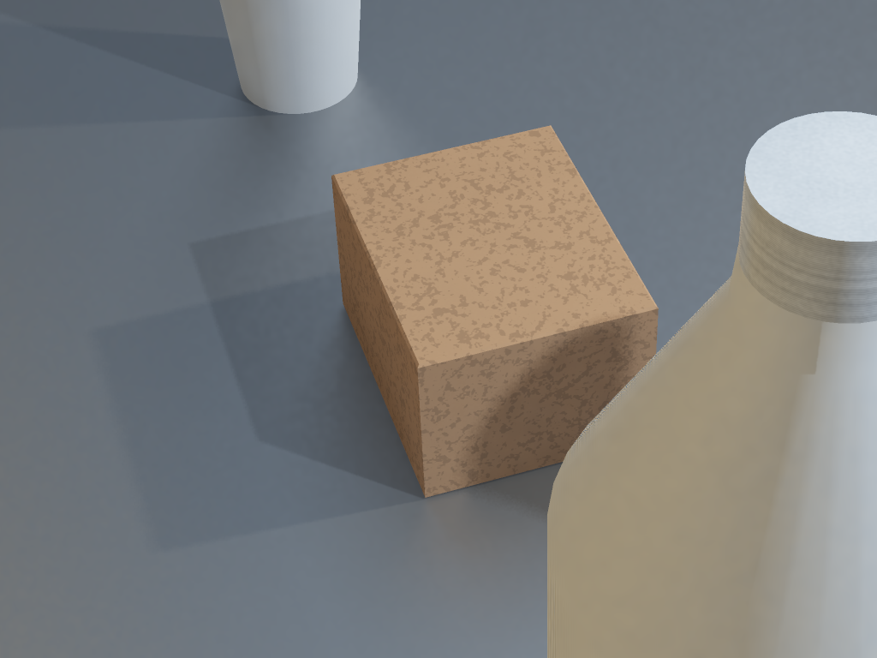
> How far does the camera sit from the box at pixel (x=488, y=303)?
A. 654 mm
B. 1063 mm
A
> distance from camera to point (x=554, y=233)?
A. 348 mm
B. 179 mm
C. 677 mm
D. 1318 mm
C
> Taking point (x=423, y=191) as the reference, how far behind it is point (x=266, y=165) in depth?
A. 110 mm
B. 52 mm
A
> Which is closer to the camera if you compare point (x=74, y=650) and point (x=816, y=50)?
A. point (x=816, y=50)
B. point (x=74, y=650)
B
